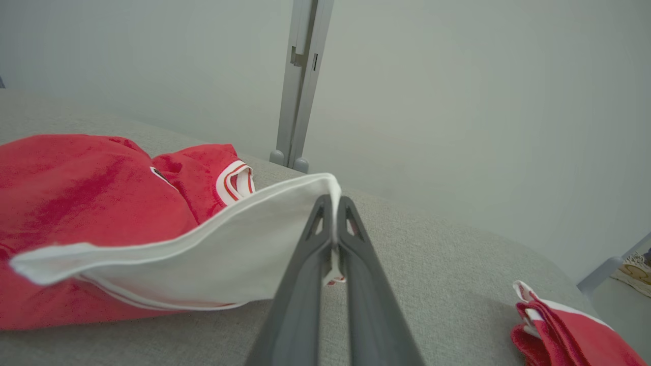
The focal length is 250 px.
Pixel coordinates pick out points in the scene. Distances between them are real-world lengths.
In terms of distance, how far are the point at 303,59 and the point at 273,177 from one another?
1.144 feet

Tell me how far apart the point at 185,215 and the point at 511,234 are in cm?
80.3

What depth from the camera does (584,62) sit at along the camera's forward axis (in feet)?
1.537

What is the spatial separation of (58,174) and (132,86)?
2.213ft

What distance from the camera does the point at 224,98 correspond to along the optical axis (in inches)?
25.79

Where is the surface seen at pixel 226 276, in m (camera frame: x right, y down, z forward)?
(-0.054, 0.052, 0.137)

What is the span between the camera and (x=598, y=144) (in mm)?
534

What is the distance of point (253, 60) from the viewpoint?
0.593 meters

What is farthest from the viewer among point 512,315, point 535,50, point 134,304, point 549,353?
point 535,50

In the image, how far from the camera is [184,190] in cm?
22.2

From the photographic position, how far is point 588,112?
50.9 cm

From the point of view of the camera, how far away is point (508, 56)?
49.2cm

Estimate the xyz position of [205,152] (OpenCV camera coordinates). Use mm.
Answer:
(-140, -34, 295)

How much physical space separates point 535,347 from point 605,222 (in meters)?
0.687

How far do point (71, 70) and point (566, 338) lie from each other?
3.802 ft

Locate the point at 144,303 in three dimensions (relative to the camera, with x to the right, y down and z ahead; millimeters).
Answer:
(-110, 74, 151)

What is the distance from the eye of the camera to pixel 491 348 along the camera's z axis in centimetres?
21.6

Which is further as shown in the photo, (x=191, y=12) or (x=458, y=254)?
(x=191, y=12)

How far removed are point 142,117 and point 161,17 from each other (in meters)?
0.295

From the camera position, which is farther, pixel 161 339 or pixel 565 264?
pixel 565 264

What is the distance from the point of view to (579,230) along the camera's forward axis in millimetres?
642

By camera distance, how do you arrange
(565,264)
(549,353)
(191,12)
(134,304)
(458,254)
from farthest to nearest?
(565,264), (191,12), (458,254), (549,353), (134,304)

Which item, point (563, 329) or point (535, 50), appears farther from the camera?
point (535, 50)
